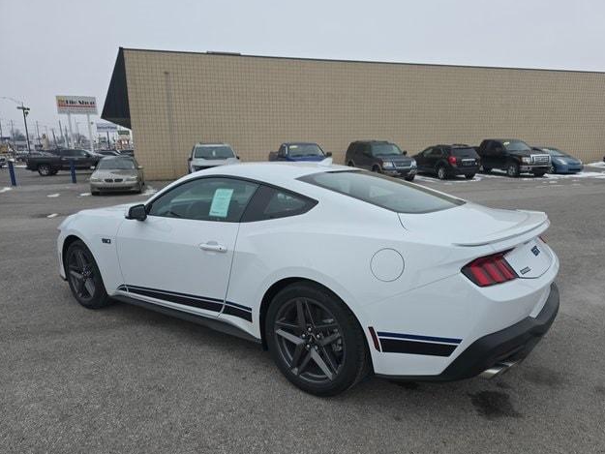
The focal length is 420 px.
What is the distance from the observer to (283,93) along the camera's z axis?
21.7 meters

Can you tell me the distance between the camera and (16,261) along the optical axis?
19.2 feet

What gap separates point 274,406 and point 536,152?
2067cm

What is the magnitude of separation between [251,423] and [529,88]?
29291 mm

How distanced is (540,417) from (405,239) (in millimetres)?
1370

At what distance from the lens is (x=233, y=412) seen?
2.56 m

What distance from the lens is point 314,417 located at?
8.22 feet

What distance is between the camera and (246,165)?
11.1 feet

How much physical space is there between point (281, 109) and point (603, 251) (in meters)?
17.8

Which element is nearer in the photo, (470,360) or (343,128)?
(470,360)

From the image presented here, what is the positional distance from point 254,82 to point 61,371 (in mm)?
20013

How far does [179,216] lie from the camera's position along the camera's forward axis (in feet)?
11.1

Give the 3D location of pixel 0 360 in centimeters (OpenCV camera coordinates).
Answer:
(-228, 101, 315)

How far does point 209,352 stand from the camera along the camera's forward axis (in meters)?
3.29

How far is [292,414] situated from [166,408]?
0.79m

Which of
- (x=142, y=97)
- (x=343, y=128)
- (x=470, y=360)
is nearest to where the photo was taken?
(x=470, y=360)

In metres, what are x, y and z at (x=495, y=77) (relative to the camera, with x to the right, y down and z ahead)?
(11.61, -8.99, 25.29)

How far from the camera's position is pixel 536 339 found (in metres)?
2.41

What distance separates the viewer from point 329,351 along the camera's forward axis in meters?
2.63

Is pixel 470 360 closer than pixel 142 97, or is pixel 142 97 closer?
pixel 470 360

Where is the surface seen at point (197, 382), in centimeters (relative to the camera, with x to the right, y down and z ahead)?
(-72, 107, 288)

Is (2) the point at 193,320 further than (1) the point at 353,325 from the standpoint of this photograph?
Yes

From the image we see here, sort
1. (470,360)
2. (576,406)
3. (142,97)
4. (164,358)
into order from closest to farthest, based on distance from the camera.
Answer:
(470,360) → (576,406) → (164,358) → (142,97)
